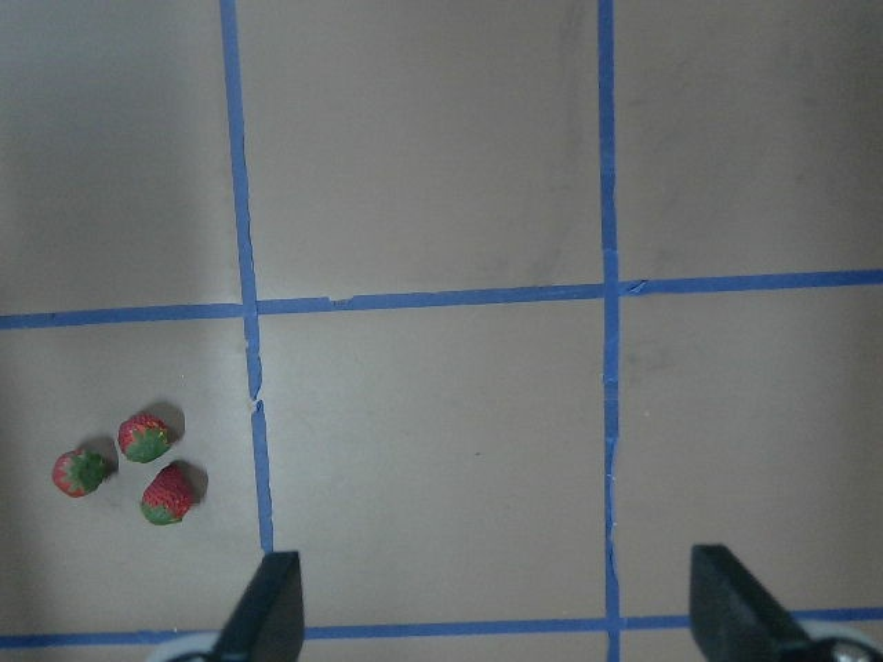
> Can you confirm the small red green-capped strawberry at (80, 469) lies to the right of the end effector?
No
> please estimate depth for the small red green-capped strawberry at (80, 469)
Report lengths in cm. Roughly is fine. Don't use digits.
Forty-three centimetres
